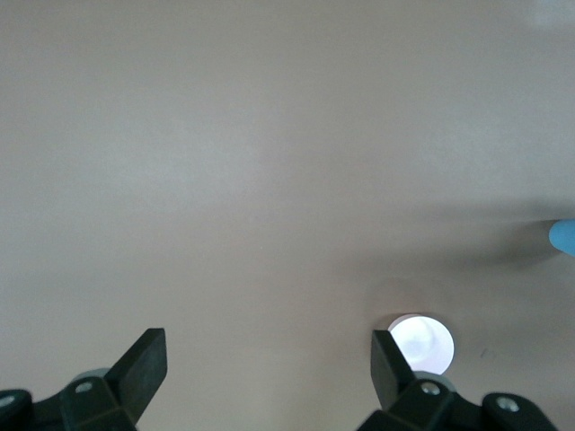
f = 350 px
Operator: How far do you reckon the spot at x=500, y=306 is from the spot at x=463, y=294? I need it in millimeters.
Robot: 72 millimetres
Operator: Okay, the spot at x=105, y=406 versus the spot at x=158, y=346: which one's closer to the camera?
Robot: the spot at x=105, y=406
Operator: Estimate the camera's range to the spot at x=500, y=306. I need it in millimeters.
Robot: 629 millimetres
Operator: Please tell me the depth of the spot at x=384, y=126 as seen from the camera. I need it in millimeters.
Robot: 609 millimetres
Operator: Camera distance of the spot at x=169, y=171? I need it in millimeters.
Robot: 633 millimetres
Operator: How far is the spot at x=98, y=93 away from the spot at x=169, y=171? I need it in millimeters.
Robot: 190 millimetres
